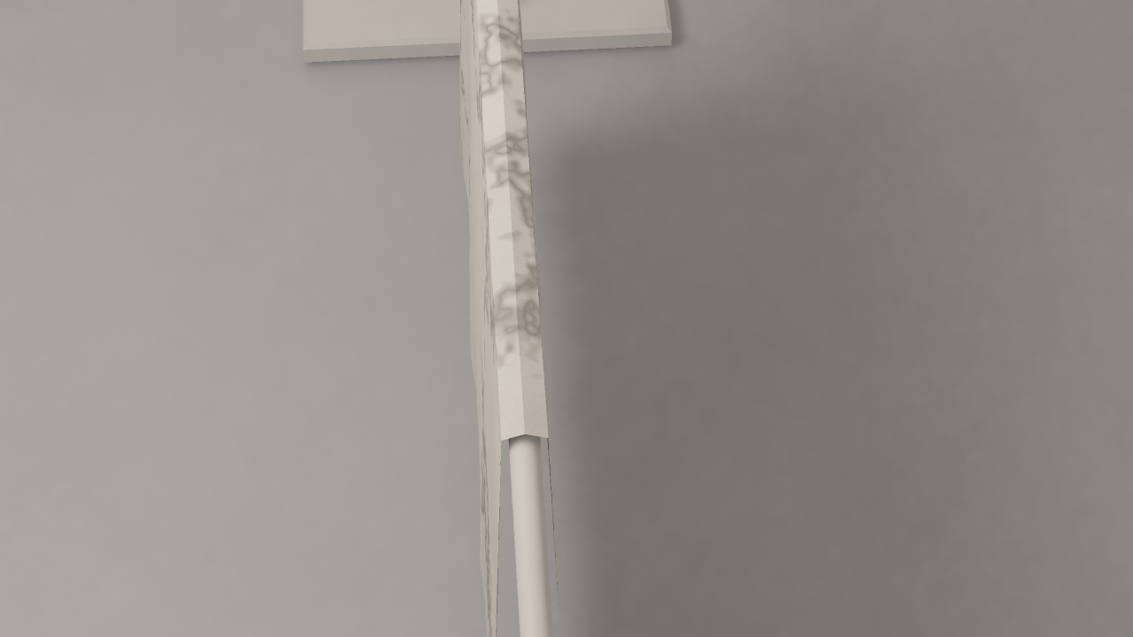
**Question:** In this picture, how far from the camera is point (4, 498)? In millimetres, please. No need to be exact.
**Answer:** 961 millimetres

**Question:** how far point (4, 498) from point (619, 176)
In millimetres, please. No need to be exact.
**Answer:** 286 millimetres

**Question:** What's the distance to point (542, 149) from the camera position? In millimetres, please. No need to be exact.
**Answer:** 1065 millimetres

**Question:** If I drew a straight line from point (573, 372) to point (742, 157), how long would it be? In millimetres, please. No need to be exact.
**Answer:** 133 millimetres

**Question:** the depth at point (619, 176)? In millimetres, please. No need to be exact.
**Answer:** 1056 millimetres

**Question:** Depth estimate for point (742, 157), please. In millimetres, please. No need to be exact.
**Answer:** 1063 millimetres

